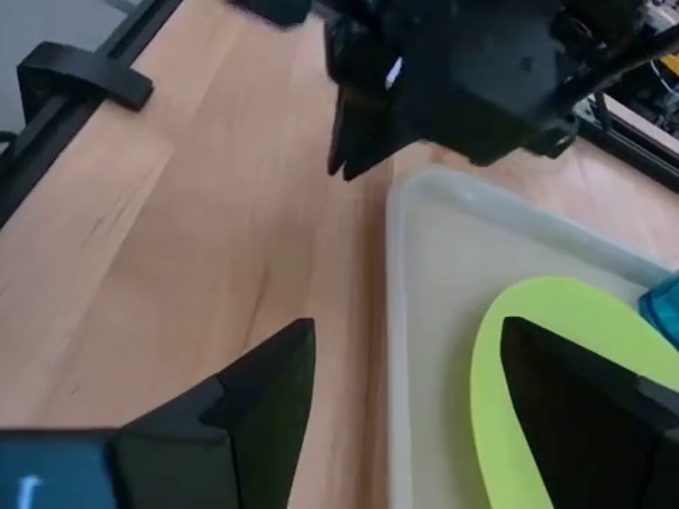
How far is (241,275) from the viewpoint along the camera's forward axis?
23.4cm

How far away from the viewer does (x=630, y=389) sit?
6.7 centimetres

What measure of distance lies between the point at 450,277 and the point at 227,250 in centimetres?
14.4

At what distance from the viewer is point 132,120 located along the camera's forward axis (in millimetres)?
259

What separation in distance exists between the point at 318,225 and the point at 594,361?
20.7 centimetres

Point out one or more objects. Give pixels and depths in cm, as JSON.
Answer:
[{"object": "plate", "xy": [562, 301], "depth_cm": 31.8}]

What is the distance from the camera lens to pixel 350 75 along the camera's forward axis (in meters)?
0.20

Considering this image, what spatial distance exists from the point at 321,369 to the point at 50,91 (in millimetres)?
203

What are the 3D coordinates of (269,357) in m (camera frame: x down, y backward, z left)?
(0.018, -0.084, 0.012)

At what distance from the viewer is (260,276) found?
238mm

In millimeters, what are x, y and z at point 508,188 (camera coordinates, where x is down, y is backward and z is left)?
(-57, -395, -148)

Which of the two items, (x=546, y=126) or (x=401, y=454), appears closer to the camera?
(x=546, y=126)

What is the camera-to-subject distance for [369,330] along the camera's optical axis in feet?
0.81

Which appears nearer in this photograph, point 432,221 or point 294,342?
point 294,342

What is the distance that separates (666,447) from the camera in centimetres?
5.3

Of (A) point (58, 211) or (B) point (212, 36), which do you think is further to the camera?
(B) point (212, 36)

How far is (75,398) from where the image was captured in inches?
6.93

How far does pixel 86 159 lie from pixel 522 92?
204 mm
